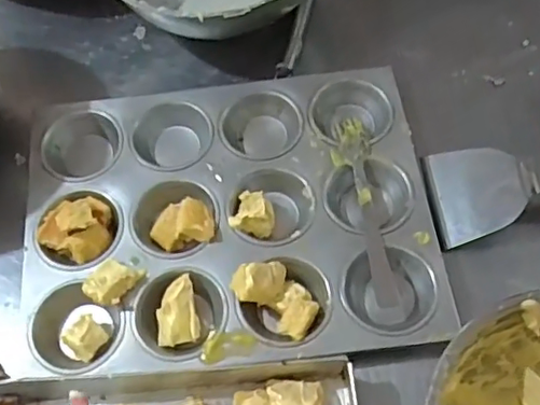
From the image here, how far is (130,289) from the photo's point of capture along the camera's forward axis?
0.485 meters

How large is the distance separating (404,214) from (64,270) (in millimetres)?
283

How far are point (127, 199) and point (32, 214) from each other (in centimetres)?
8.0

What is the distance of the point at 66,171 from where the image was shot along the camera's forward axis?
566 millimetres

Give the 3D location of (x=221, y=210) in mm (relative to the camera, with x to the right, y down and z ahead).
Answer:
(-40, 7, 518)

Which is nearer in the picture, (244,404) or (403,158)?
(244,404)

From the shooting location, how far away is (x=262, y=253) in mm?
508

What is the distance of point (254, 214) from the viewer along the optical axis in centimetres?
50.8

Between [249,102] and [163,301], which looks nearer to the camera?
[163,301]

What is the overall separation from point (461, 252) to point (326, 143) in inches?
5.74

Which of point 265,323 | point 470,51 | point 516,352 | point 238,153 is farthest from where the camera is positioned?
point 470,51

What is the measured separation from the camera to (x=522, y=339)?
44.4 cm

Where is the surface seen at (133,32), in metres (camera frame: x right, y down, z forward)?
(-0.143, -0.177, 0.648)

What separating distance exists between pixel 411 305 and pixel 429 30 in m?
0.315

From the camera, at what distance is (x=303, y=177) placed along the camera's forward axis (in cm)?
53.0

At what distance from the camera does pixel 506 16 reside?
64.9 centimetres

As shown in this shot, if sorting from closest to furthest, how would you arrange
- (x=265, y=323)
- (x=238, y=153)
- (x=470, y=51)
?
(x=265, y=323), (x=238, y=153), (x=470, y=51)

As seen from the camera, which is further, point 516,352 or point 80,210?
point 80,210

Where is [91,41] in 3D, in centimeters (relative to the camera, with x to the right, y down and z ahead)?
(-18.6, -16.7, 64.5)

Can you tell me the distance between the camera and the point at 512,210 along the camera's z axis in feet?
1.661

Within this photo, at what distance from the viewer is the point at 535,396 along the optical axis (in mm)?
413

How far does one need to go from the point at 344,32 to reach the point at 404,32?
6.3cm

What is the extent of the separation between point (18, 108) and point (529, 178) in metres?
0.467
